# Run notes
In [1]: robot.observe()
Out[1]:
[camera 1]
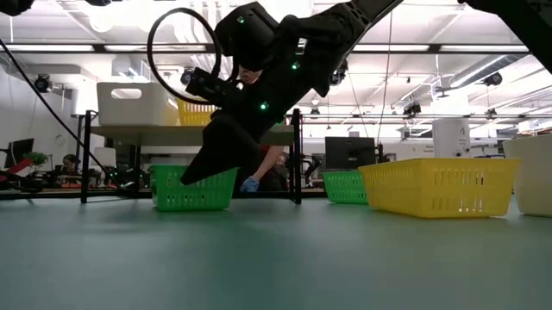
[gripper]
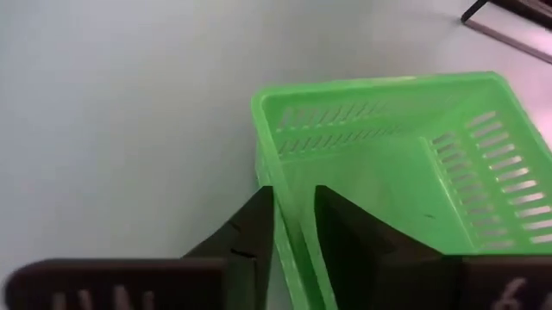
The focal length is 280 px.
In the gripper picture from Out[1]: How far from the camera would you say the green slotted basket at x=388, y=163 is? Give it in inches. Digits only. 7
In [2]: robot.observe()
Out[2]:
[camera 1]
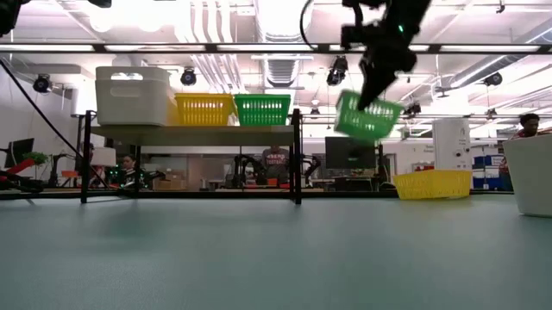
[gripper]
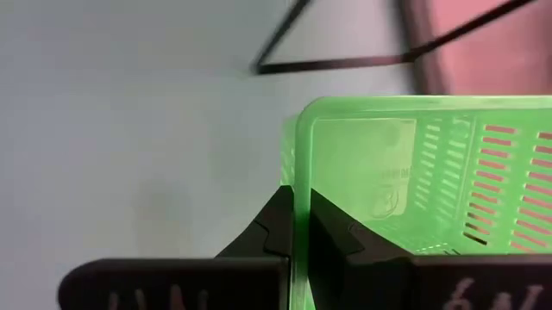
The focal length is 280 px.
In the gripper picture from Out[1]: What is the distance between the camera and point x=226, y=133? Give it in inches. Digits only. 6
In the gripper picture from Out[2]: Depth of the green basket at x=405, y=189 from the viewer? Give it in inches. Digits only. 7
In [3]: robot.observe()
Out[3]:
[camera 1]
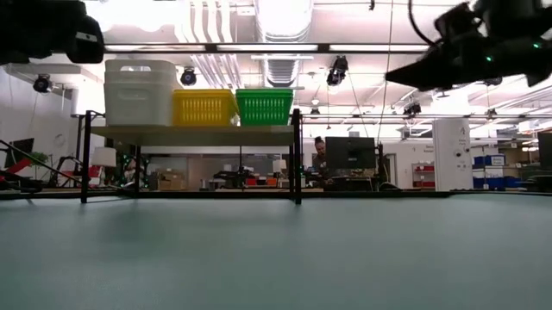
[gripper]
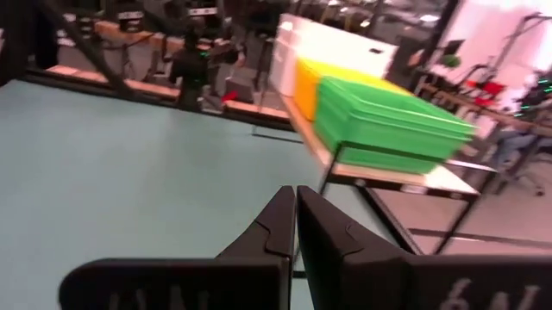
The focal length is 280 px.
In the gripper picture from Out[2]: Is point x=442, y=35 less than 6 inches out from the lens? No.
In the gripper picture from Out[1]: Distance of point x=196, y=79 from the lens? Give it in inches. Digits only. 6
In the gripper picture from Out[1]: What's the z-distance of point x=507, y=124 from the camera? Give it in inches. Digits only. 6
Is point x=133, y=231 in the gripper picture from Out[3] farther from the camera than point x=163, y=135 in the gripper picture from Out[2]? Yes.
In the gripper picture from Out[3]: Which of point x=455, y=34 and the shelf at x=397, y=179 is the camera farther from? point x=455, y=34
